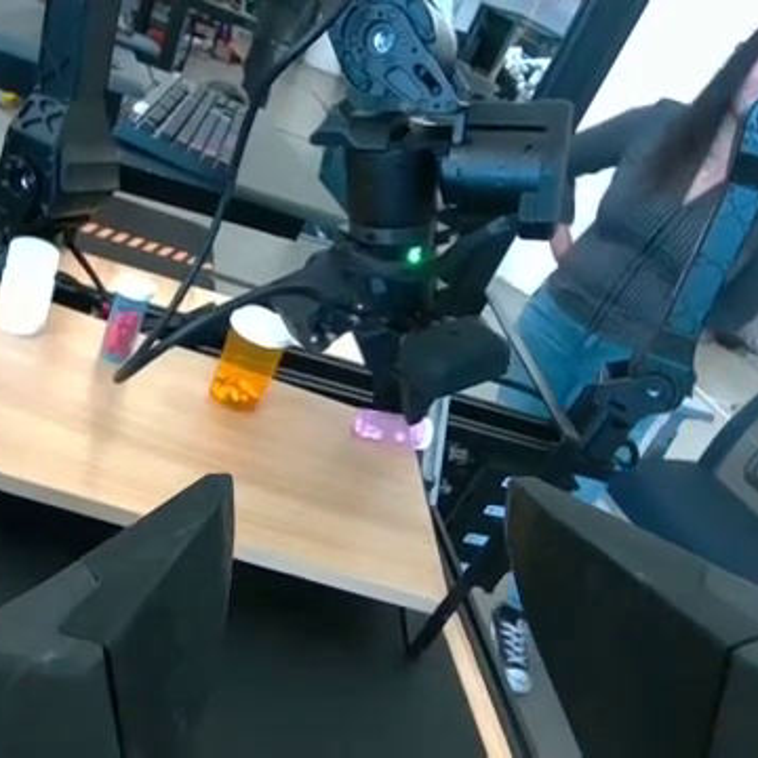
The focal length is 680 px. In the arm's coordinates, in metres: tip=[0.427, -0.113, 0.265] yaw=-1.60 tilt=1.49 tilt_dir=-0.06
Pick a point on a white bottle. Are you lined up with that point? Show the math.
White bottle: pixel (32, 253)
Where the gripper would land, going straight down: below the image
Offset right in the image ≈ -0.160 m
Offset up in the image ≈ 0.349 m
Image right, in the arm's axes = (cos(yaw), sin(yaw)) = (cos(-1.60), sin(-1.60)) = (-0.029, -1.000)
Image up, in the arm's axes = (-sin(yaw), cos(yaw)) = (1.000, -0.029)
Move = offset right × image right + offset up × image up = -0.160 × (-0.029, -1.000) + 0.349 × (1.000, -0.029) = (0.354, 0.150) m
Target = tip + move = (0.427, -0.113) + (0.354, 0.150) = (0.781, 0.037) m
Distance to move = √(0.354² + 0.150²) = 0.384 m
Lined up (within 0.02 m)? 0.384 ≥ 0.02, so no
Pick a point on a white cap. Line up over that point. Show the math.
White cap: pixel (255, 323)
Where the gripper would land, going straight down: below the image
Offset right in the image ≈ -0.007 m
Offset up in the image ≈ 0.365 m
Image right, in the arm's axes = (cos(yaw), sin(yaw)) = (cos(-1.60), sin(-1.60)) = (-0.029, -1.000)
Image up, in the arm's axes = (-sin(yaw), cos(yaw)) = (1.000, -0.029)
Move = offset right × image right + offset up × image up = -0.007 × (-0.029, -1.000) + 0.365 × (1.000, -0.029) = (0.365, -0.004) m
Target = tip + move = (0.427, -0.113) + (0.365, -0.004) = (0.792, -0.117) m
Distance to move = √(0.365² + (-0.004)²) = 0.365 m
Lined up before the move (within 0.02 m)? 0.365 ≥ 0.02, so no
